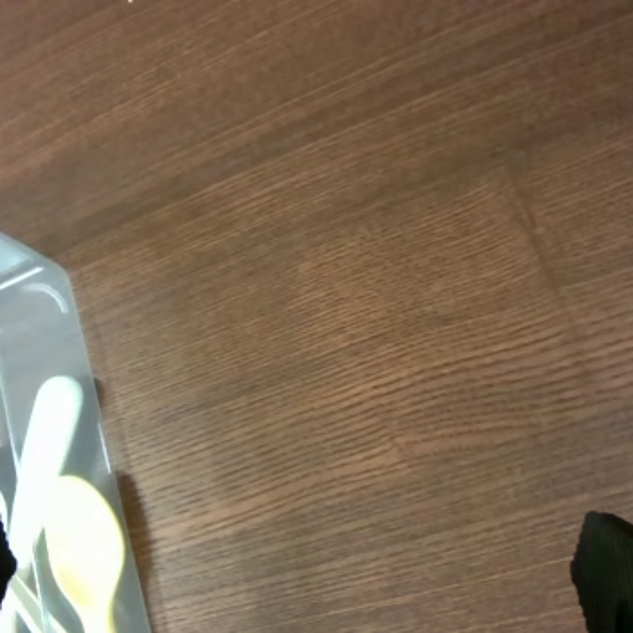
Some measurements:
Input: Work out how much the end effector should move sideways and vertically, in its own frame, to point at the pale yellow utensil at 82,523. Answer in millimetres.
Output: Move the gripper 85 millimetres left and 101 millimetres down.
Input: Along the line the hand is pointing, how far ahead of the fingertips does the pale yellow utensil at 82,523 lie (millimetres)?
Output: 109 millimetres ahead.
